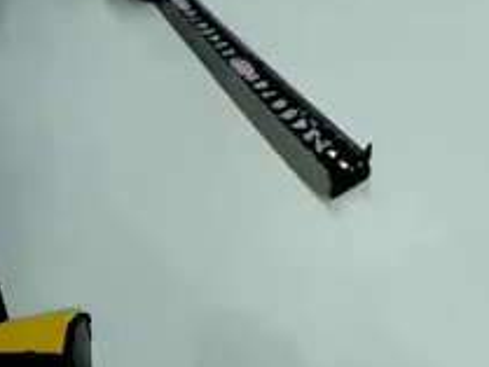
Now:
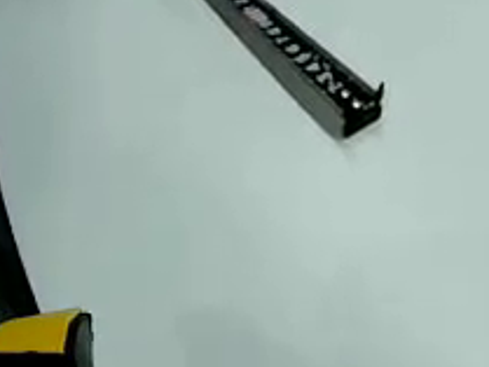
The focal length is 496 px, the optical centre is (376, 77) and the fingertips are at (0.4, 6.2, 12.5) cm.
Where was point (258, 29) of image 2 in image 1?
[244, 82]
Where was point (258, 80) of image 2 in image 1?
[244, 136]
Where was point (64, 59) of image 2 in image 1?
[51, 108]
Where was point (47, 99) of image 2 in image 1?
[34, 149]
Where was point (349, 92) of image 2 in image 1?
[336, 151]
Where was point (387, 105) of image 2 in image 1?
[374, 165]
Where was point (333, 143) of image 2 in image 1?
[319, 204]
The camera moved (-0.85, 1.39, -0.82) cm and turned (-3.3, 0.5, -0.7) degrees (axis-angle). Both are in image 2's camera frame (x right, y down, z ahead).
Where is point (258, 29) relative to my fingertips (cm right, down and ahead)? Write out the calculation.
Same point in image 1: (244, 82)
Lens distortion: small
Corrected for the turn = (244, 82) rotated by (3.3, -0.5, 0.7) degrees = (239, 52)
Shift in y = 52 − 29 = 23 px
Pixels from centre = 52 − 77 = -25 px
Depth = (focal length × move down − pixels from centre × move ahead) / shift = (496 × 1.39 − (-25) × (-0.82)) / 23 = (689.44 − 20.5) / 23 = 668.94 / 23 = 29.1 cm
Right of the camera ≈ -7.1 cm
Down from the camera ≈ -2.9 cm
Offset = (right, down, depth) − fingertips = (-7.1, -2.9, 29.1) − (0.4, 6.2, 12.5) = (-7.5, -9.1, 16.6) cm
Between the fingers? no
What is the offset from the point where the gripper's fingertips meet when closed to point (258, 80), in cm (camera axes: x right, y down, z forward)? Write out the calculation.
Same point in image 1: (244, 136)
Lens distortion: small
Corrected for the turn = (244, 136) rotated by (3.3, -0.5, 0.7) degrees = (240, 106)
Shift in y = 106 − 80 = 26 px
Pixels from centre = 106 − 77 = 29 px
Depth = (focal length × move down − pixels from centre × move ahead) / shift = (496 × 1.39 − 29 × (-0.82)) / 26 = (689.44 − (-23.78)) / 26 = 713.22 / 26 = 27.4 cm
Right of the camera ≈ -6.7 cm
Down from the camera ≈ 0.2 cm
Offset = (right, down, depth) − fingertips = (-6.7, 0.2, 27.4) − (0.4, 6.2, 12.5) = (-7.1, -6.0, 14.9) cm
Between the fingers? no
